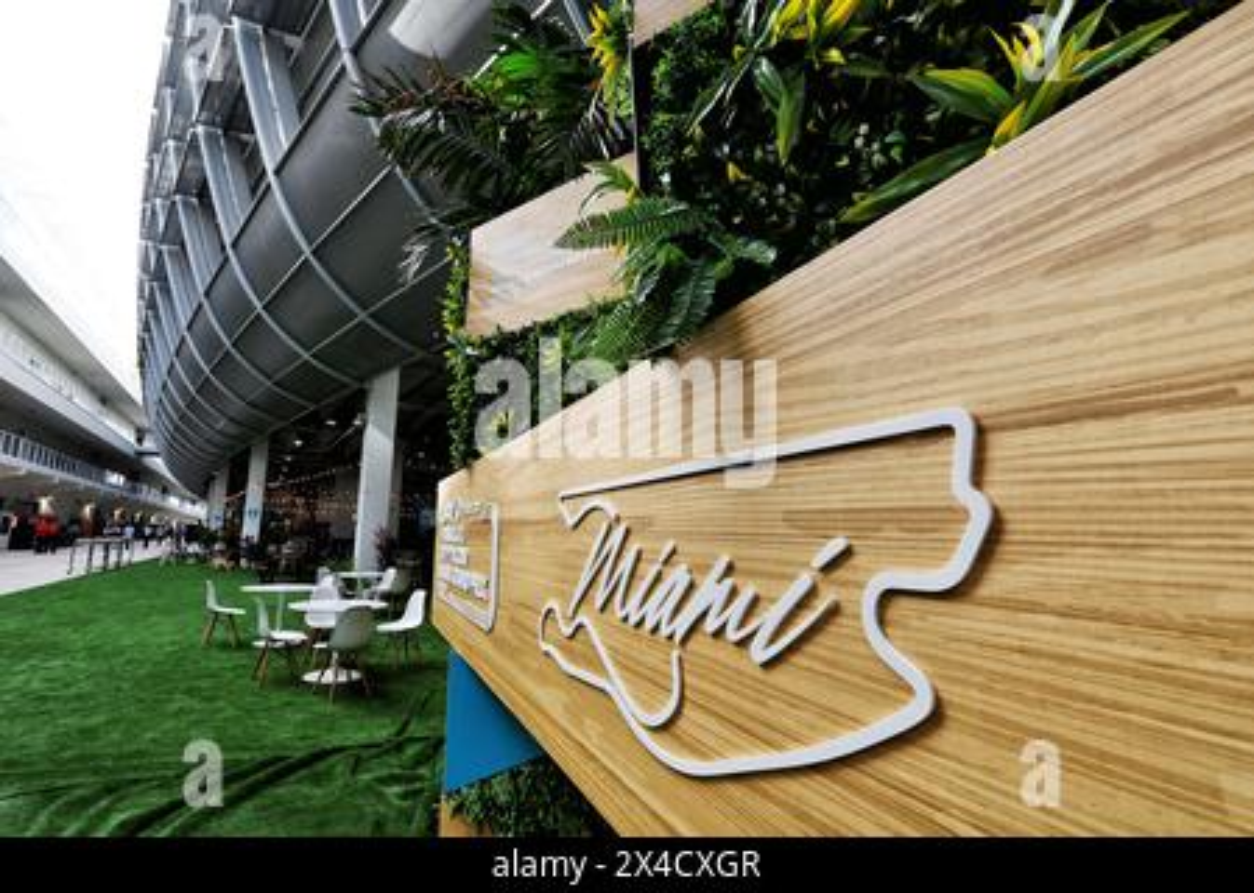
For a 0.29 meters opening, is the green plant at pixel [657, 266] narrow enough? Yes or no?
No
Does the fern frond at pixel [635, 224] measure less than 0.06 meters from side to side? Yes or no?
No
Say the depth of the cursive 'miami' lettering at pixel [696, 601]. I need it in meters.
Around 1.98 meters
